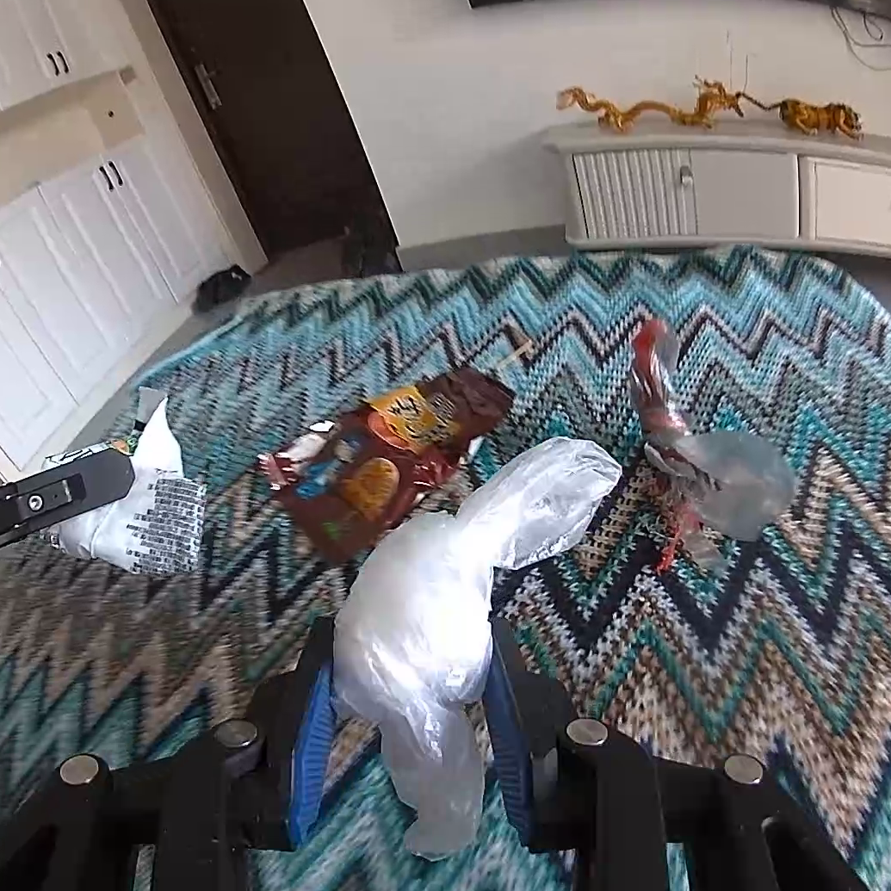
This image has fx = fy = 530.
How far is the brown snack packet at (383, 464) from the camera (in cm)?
26.0
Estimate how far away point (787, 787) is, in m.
0.110
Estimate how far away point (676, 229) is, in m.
1.082
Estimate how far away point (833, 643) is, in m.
0.132
